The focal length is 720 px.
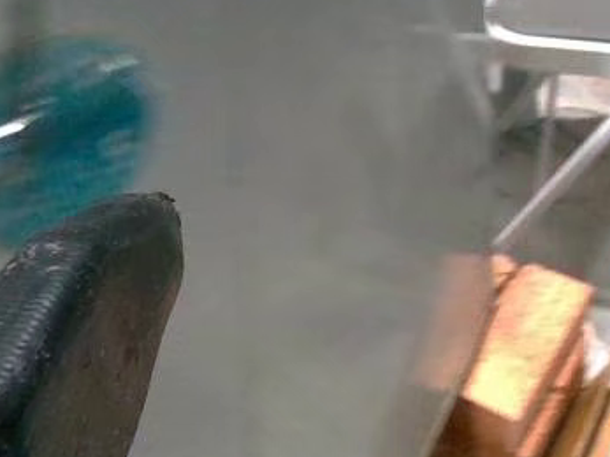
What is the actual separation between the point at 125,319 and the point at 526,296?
795 millimetres

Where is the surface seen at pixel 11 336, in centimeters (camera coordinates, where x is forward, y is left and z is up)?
(6.5, 2.6, -0.9)

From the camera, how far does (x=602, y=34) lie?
0.808 meters

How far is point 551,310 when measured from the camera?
31.65 inches

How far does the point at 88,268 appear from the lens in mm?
74

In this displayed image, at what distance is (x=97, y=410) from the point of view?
7.5 cm

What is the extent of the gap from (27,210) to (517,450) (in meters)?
0.654

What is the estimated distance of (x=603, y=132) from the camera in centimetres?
84.3

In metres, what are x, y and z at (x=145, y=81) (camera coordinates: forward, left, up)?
(0.265, 0.059, 0.054)

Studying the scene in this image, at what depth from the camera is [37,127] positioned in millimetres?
233

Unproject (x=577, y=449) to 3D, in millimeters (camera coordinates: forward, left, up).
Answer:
(827, -320, -259)

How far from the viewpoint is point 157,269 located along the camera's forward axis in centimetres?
9.2

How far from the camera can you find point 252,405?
0.385 m

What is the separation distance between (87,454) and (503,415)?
0.713 meters

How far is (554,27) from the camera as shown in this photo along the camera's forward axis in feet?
2.740

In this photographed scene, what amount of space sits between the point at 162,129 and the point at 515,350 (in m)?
0.601
